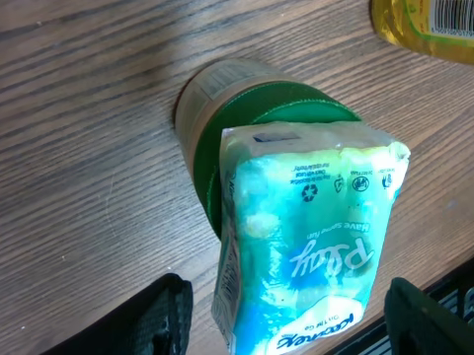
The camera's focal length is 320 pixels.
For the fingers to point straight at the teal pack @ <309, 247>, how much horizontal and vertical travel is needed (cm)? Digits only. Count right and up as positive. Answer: 0.7, 1.8
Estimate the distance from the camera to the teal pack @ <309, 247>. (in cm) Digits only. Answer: 8.6
